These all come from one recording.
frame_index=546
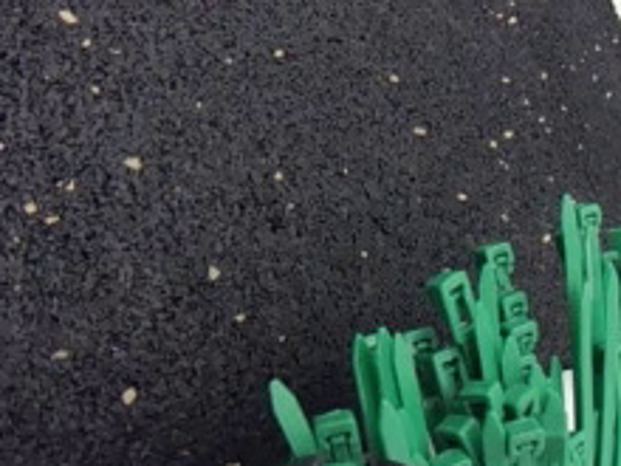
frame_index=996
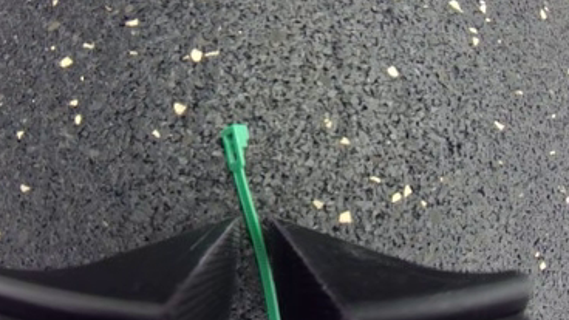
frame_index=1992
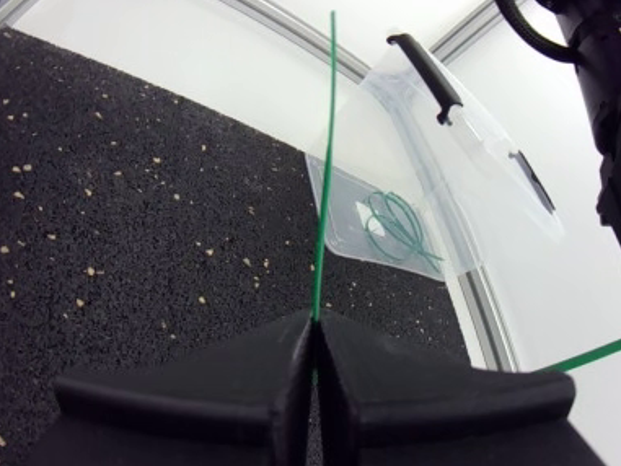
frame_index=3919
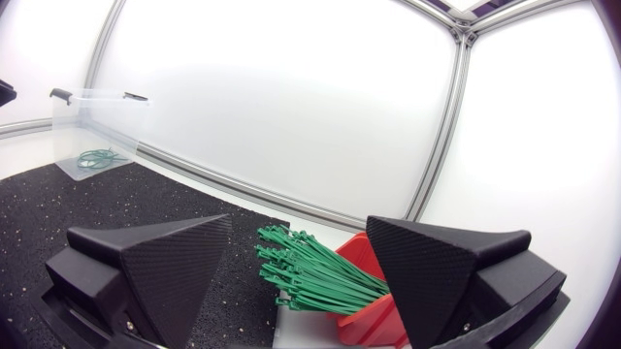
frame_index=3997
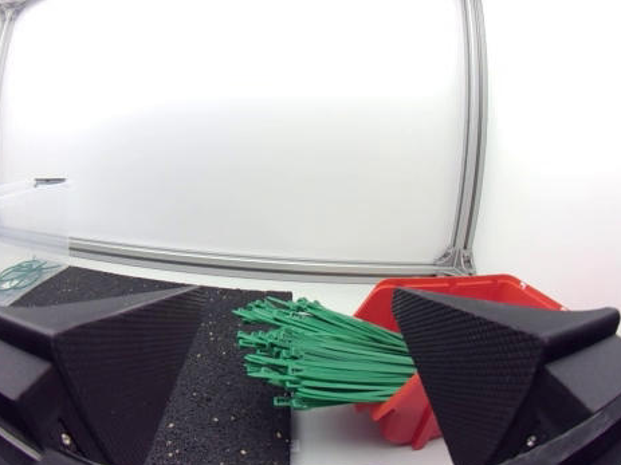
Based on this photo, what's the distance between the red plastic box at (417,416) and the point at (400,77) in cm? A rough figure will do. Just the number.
60

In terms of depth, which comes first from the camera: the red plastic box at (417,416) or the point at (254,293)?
red plastic box at (417,416)

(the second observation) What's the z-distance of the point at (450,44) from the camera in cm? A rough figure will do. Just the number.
14

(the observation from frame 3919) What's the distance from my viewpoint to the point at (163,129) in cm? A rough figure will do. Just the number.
62

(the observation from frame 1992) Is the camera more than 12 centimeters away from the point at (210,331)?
yes

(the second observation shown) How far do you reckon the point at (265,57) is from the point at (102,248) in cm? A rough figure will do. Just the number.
9

